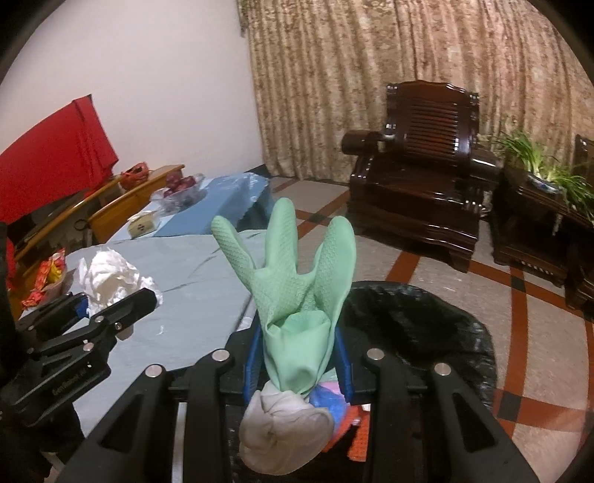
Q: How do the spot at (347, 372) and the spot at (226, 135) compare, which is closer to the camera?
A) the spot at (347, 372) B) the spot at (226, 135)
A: A)
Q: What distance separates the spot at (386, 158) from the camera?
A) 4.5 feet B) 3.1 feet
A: A)
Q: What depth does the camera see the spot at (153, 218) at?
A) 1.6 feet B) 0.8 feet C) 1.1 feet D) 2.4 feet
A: D)
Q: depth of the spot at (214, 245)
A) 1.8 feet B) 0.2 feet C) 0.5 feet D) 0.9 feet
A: A)
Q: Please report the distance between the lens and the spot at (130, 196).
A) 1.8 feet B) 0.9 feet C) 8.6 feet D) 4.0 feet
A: D)
